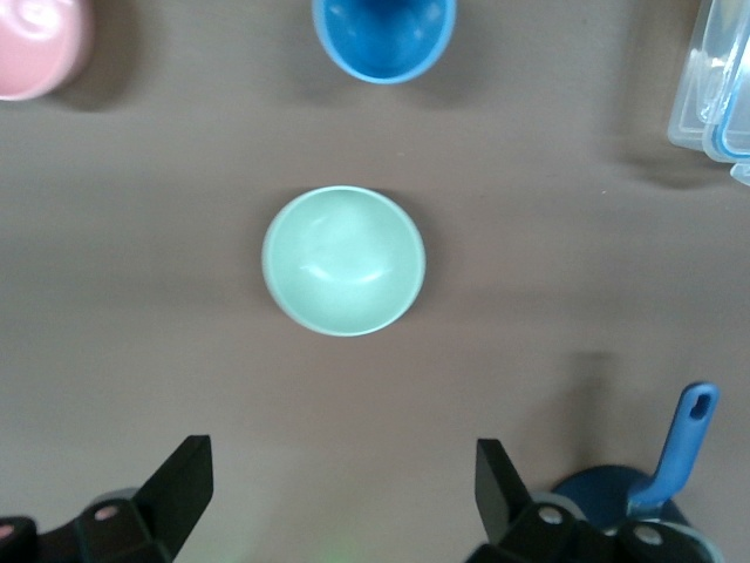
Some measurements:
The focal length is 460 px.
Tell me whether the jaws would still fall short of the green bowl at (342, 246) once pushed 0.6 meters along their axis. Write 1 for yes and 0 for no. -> 0
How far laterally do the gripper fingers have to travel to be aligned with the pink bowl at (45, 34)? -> 0.256 meters left.
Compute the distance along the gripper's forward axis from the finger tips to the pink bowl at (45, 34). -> 0.231 meters.
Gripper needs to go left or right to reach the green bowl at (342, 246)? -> Left.
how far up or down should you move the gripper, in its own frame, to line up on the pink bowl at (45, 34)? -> 0.236 meters up.
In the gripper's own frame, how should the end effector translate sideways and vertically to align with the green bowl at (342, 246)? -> 0.020 meters left and 0.063 meters up.
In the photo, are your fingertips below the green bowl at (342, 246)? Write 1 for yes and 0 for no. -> 1.
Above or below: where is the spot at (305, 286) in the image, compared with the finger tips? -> Above.
